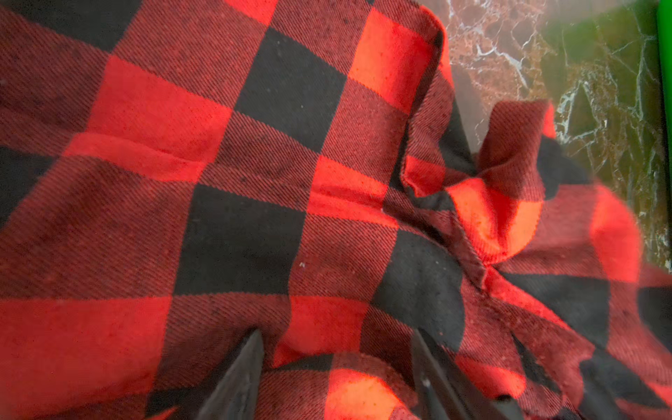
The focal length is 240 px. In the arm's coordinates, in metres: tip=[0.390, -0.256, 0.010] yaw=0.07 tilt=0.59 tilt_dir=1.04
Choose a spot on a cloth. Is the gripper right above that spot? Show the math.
Cloth: pixel (243, 178)
Spot straight below the gripper: (332, 344)
Offset right in the image ≈ -0.034 m
Offset up in the image ≈ 0.062 m
Image right, in the arm's axes = (cos(yaw), sin(yaw)) = (cos(0.07), sin(0.07)) = (0.998, 0.070)
Image up, in the arm's axes = (-sin(yaw), cos(yaw)) = (-0.070, 0.998)
Move = offset right × image right + offset up × image up = -0.034 × (0.998, 0.070) + 0.062 × (-0.070, 0.998) = (-0.038, 0.059) m
Target = tip + move = (0.390, -0.256) + (-0.038, 0.059) = (0.352, -0.197) m
Length of the move = √((-0.038)² + 0.059²) = 0.070 m
Lined up (within 0.02 m)? 0.070 ≥ 0.02, so no
